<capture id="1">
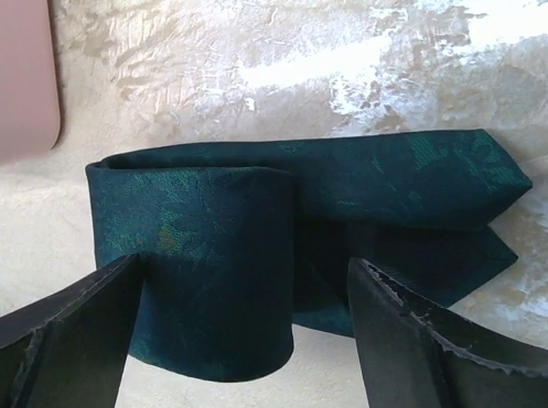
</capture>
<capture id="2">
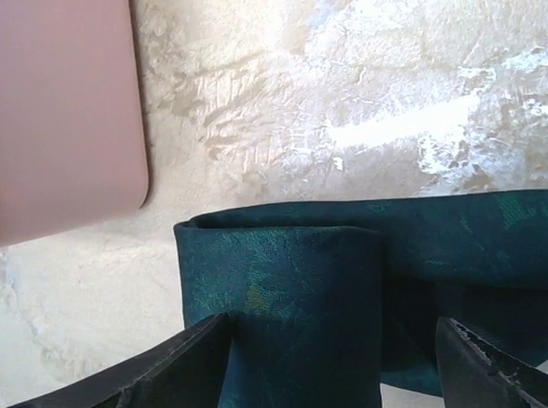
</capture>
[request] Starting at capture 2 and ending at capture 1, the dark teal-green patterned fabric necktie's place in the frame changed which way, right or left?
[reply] left
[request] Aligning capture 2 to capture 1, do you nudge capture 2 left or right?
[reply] left
